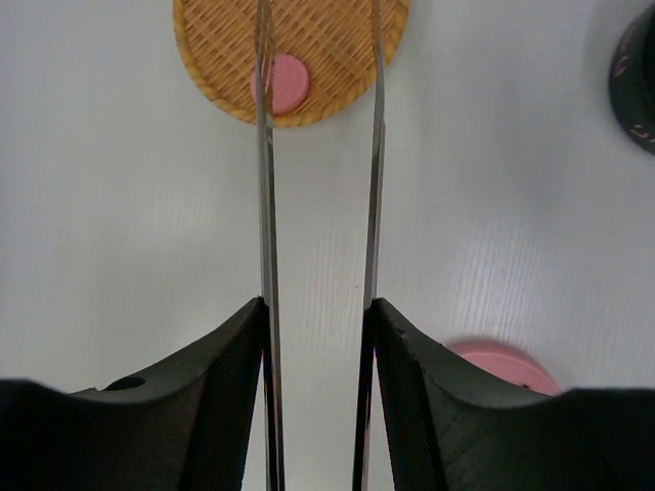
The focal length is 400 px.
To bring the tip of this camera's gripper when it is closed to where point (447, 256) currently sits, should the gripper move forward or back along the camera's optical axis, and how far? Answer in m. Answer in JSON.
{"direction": "forward", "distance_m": 0.149}

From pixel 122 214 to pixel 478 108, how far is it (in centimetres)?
30.1

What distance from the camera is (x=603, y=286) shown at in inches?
11.01

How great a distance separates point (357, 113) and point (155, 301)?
23.2 centimetres

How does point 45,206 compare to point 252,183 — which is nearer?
point 252,183

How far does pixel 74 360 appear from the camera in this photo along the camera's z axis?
368mm

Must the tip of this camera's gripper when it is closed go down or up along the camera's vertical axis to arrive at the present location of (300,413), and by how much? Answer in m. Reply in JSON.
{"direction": "down", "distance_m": 0.116}

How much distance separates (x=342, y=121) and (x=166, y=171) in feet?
0.503

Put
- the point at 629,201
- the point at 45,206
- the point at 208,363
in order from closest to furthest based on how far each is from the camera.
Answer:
the point at 208,363 → the point at 629,201 → the point at 45,206

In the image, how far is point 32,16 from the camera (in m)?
0.346

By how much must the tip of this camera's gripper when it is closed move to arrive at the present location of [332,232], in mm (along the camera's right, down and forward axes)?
(7, -33, 164)

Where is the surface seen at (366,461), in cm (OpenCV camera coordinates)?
(3.2, 17.1, 32.0)

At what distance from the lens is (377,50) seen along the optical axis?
274 millimetres

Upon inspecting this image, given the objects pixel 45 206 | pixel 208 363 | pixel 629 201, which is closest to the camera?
pixel 208 363

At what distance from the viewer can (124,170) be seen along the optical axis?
0.343 meters

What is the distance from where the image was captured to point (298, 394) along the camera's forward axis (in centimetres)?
32.9

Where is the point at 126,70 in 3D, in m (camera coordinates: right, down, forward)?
(-0.169, -0.151, 0.334)

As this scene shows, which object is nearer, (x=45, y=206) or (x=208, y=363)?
(x=208, y=363)

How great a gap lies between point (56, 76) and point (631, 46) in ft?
1.423

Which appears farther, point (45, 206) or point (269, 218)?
point (45, 206)

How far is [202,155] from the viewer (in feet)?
1.077

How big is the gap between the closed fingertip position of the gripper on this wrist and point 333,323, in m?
0.174

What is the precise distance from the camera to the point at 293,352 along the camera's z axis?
32.7cm

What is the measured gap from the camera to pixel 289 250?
32.1 centimetres

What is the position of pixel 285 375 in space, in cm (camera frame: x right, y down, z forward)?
(-3.5, 10.4, 32.9)

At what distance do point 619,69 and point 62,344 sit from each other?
0.489 meters

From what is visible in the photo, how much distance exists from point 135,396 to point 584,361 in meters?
0.316
